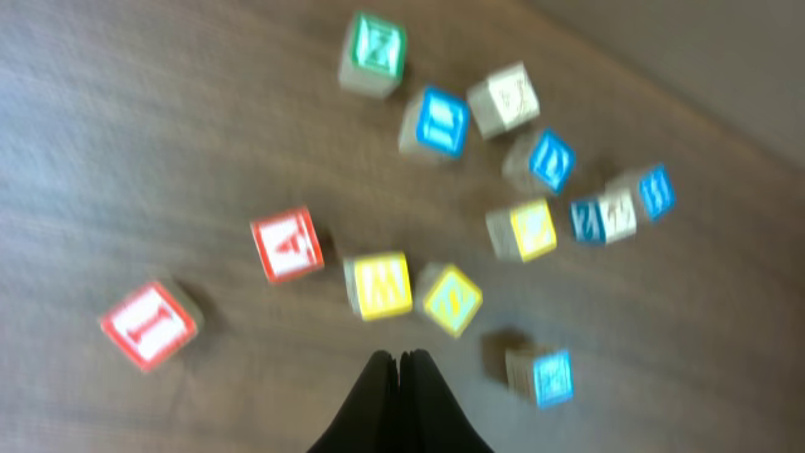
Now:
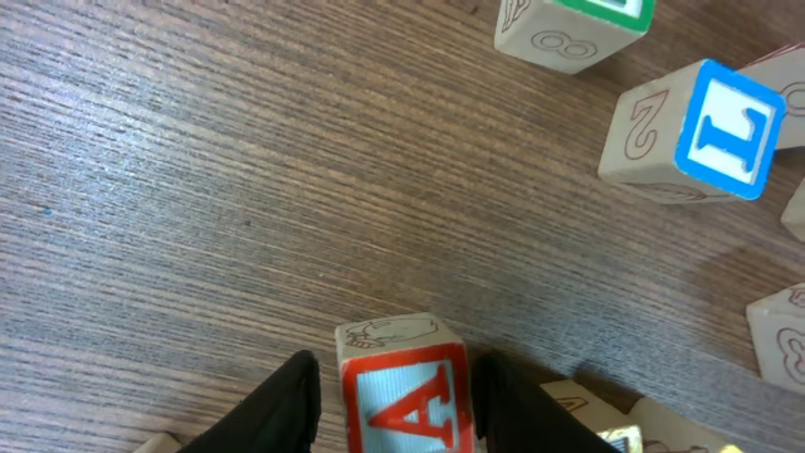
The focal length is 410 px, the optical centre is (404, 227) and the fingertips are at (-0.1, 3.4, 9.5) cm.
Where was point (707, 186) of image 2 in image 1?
[438, 153]
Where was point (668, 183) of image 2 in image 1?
[423, 151]
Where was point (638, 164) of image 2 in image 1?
[407, 142]
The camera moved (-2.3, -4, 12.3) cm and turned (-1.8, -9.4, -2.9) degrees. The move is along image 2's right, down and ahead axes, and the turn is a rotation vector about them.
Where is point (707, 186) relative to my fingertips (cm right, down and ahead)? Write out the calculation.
Match in image 1: (438, 153)
Lens distortion: small
With the camera's turn undone = (438, 153) rotated by (1.8, 9.4, 2.9) degrees = (512, 141)
Parallax in x = 512 − 707 = -195 px
Pixels from centre = 512 − 404 = 108 px
Depth = (focal length × move right − pixels from centre × move ahead) / parallax = (410 × (-2.3) − 108 × 12.3) / (-195) = (-943 − 1328.4) / (-195) = -2271.4 / (-195) = 11.6 cm
Right of the camera = (x − centre x) × depth / focal length = (707 − 404) × 11.6 / 410 = 8.6 cm
Down from the camera = (y − centre y) × depth / focal length = (186 − 227) × 11.6 / 410 = -1.2 cm
From the fingertips = (right, down, depth) − fingertips = (8.6, -1.2, 11.6) − (-0.1, 3.4, 9.5) = (8.7, -4.6, 2.1) cm
Is that point where the fingertips would close? no
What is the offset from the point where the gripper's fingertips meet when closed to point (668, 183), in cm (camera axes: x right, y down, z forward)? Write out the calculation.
Match in image 1: (423, 151)
Lens distortion: small
With the camera's turn undone = (423, 151) rotated by (1.8, 9.4, 2.9) degrees = (496, 139)
Parallax in x = 496 − 668 = -172 px
Pixels from centre = 496 − 404 = 92 px
Depth = (focal length × move right − pixels from centre × move ahead) / parallax = (410 × (-2.3) − 92 × 12.3) / (-172) = (-943 − 1131.6) / (-172) = -2074.6 / (-172) = 12.1 cm
Right of the camera = (x − centre x) × depth / focal length = (668 − 404) × 12.1 / 410 = 7.8 cm
Down from the camera = (y − centre y) × depth / focal length = (183 − 227) × 12.1 / 410 = -1.3 cm
From the fingertips = (right, down, depth) − fingertips = (7.8, -1.3, 12.1) − (-0.1, 3.4, 9.5) = (7.9, -4.7, 2.6) cm
Is that point where the fingertips would close? no
